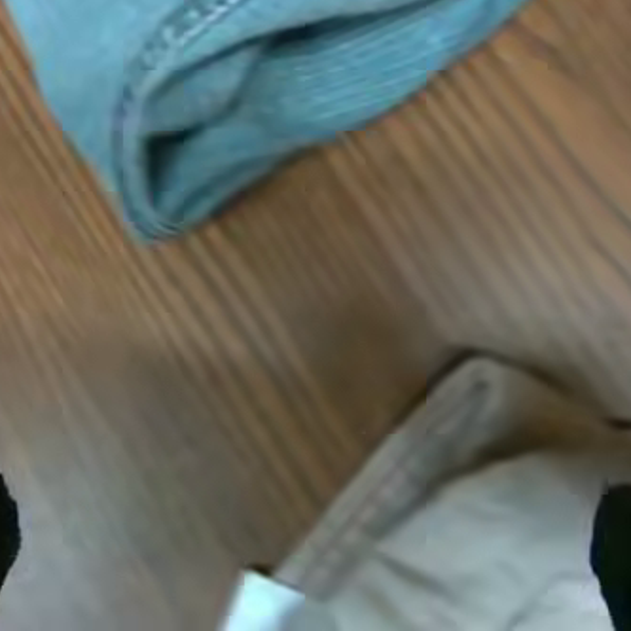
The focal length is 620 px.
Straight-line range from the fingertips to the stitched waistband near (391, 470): 100mm.
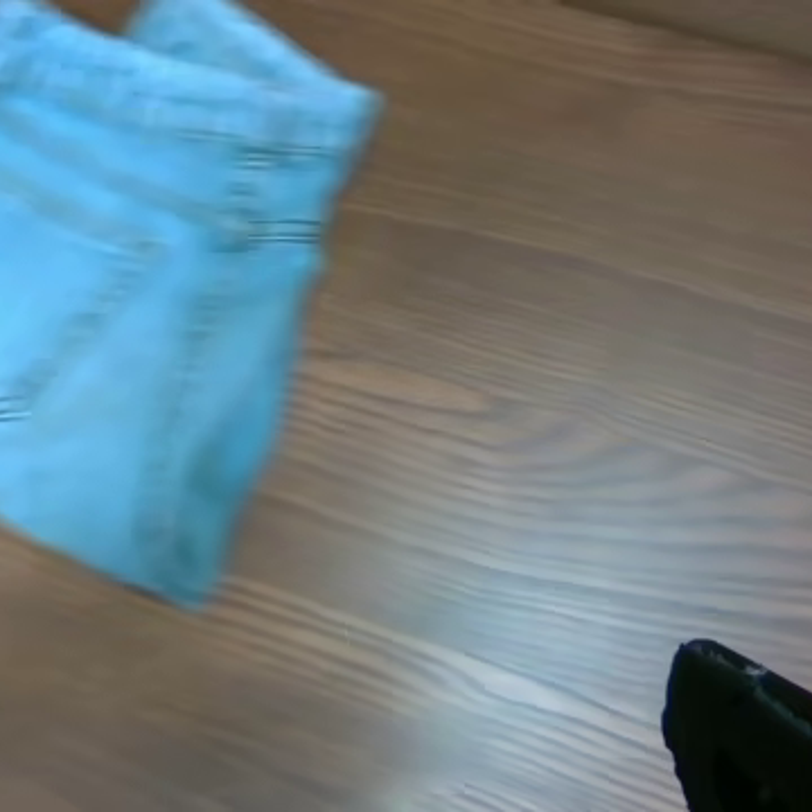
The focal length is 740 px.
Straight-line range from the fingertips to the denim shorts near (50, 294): 296mm.
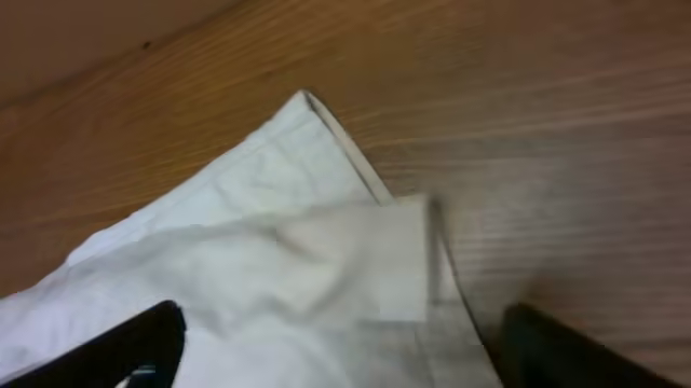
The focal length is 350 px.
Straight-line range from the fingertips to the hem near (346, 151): 142mm.
